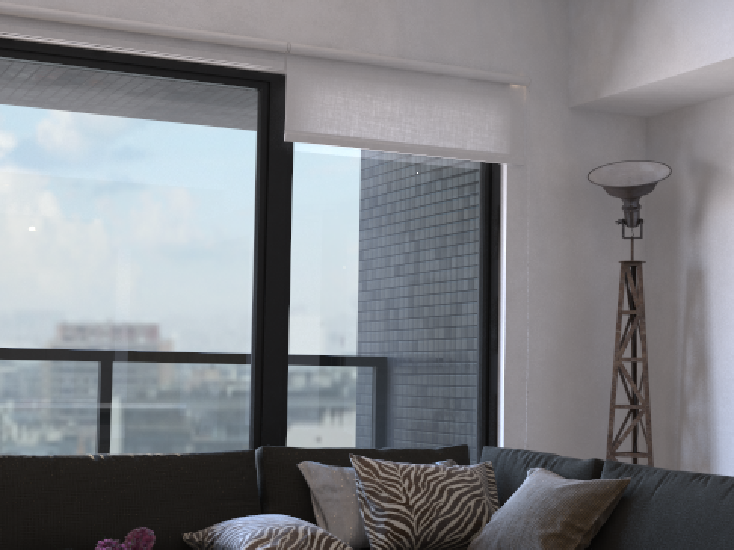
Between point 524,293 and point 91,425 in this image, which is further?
point 524,293

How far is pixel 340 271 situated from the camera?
5.10 meters

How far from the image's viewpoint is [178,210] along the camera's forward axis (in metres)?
4.85

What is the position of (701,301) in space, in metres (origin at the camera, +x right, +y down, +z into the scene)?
(1.33, 0.11, 5.26)

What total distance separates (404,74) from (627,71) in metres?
0.86

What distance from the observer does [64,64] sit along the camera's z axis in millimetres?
4690

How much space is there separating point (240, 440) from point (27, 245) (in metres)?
1.02

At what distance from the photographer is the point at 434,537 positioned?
4.09 meters

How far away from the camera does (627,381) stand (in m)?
5.54

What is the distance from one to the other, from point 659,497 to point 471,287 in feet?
6.02

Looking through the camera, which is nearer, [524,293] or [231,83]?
[231,83]

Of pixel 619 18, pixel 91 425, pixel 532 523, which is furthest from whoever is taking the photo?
pixel 619 18

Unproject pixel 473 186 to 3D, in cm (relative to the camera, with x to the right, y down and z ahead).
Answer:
(43, -36, 537)

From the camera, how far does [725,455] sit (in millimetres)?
5086

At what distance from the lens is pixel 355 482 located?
426 cm

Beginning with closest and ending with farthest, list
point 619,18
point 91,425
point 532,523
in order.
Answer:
point 532,523, point 91,425, point 619,18

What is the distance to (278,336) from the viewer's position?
16.2 ft

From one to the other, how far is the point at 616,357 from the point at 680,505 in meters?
1.73

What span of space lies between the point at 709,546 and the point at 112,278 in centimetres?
233

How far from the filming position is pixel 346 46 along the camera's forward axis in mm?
5082

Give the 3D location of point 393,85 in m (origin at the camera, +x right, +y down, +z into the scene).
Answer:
(0.10, -0.73, 5.14)

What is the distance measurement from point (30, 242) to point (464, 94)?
5.78ft
